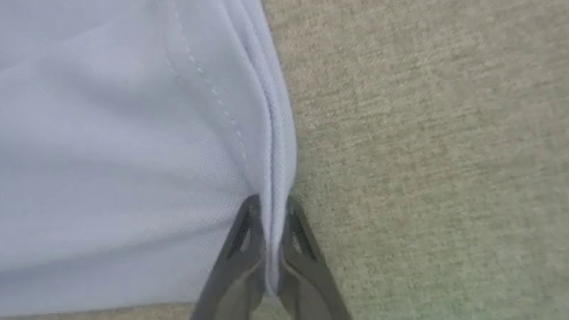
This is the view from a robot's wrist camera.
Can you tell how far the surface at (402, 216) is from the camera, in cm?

8.9cm.

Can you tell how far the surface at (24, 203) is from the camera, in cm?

10.3cm.

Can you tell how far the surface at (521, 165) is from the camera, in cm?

8.5cm.

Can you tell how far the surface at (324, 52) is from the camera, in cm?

9.4cm.

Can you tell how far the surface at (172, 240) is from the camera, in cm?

9.8cm.

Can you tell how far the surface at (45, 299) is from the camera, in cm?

10.3cm.

